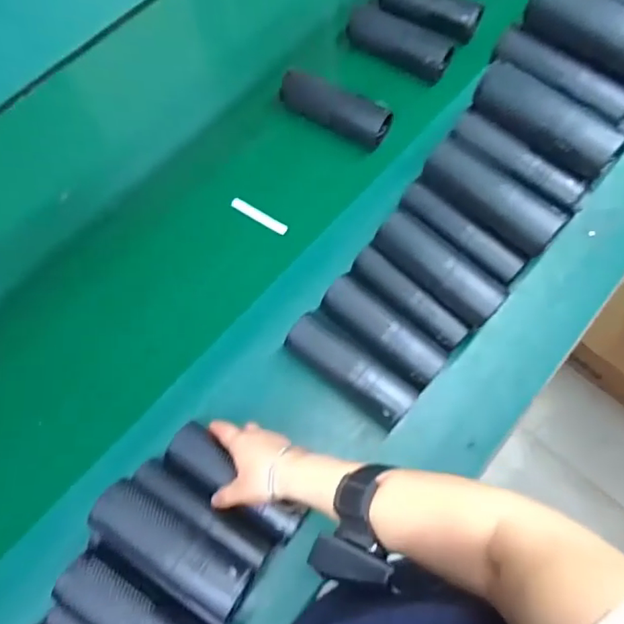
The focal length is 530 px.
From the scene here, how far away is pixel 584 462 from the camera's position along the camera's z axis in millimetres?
1431

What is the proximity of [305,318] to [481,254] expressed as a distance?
218 mm

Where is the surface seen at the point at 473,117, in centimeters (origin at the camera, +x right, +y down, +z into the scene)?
(18.4, -22.1, 60.0)

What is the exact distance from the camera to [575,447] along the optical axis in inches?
56.99

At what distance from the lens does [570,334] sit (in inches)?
25.81

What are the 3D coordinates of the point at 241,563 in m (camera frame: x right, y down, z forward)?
(-0.065, 0.236, 0.504)

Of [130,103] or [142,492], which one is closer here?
[142,492]

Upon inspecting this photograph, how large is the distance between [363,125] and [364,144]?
0.085 ft

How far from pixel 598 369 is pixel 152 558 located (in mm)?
1297

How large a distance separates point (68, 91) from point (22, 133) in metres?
0.105

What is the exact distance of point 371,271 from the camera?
64.8 cm

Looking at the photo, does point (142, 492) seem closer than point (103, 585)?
No

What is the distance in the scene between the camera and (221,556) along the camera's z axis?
1.650ft

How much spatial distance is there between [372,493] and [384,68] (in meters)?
0.661

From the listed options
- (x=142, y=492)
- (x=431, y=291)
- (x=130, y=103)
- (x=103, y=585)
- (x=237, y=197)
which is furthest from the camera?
(x=130, y=103)

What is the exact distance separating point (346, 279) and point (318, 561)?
0.333 metres

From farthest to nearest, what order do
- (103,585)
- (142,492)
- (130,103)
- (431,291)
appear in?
(130,103), (431,291), (142,492), (103,585)

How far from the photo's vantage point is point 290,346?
24.93 inches

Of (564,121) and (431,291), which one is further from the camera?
(431,291)

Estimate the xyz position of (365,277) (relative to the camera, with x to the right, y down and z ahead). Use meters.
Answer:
(0.066, -0.043, 0.649)

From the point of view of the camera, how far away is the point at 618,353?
1.078 m

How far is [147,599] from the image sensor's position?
493 mm

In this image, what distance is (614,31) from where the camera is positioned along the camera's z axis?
53.1cm
